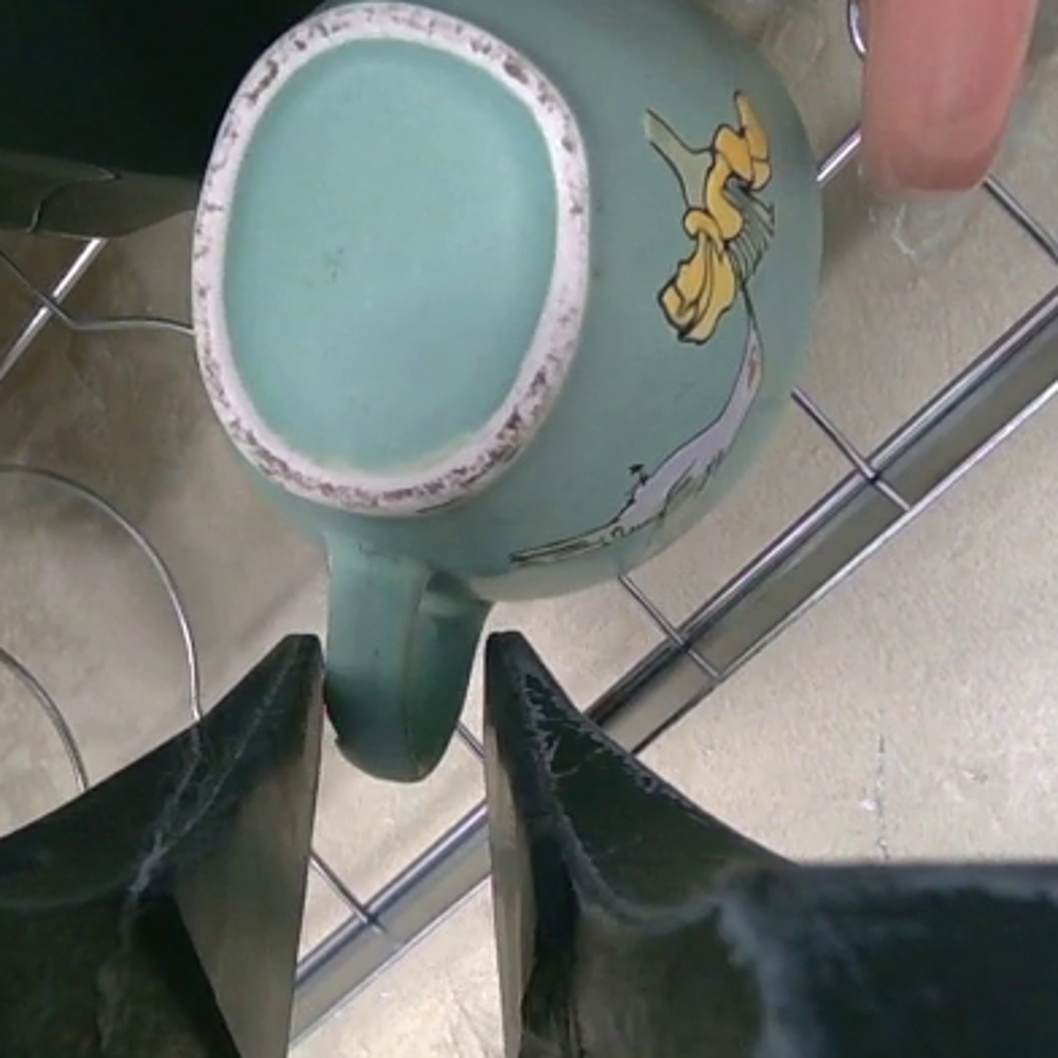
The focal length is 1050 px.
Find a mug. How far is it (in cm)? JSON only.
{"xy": [506, 265], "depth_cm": 9.9}
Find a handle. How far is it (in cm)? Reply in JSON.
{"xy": [403, 632], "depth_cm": 12.3}
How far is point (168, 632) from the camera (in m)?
0.24
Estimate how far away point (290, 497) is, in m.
0.11
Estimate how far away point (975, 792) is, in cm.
20.1
